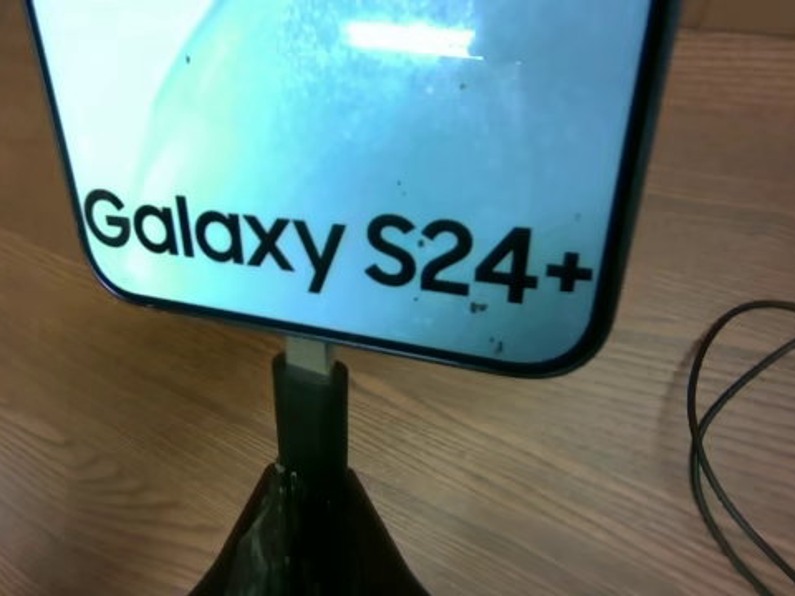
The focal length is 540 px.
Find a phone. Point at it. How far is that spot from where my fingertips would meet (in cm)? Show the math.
Where the fingertips would meet: pixel (323, 493), depth ≈ 9.5 cm
Phone: pixel (356, 163), depth ≈ 6.1 cm
Forward = object depth - fingertip depth = 6.1 - 9.5 = -3.4 cm
Right of the fingertips ≈ 0.4 cm
Down from the fingertips ≈ -5.0 cm
Total distance = √(forward² + right² + down²) = √((-3.4)² + 0.4² + (-5.0)²) = 6.1 cm
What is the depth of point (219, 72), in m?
0.063
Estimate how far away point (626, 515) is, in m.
0.361
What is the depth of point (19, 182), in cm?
65.4
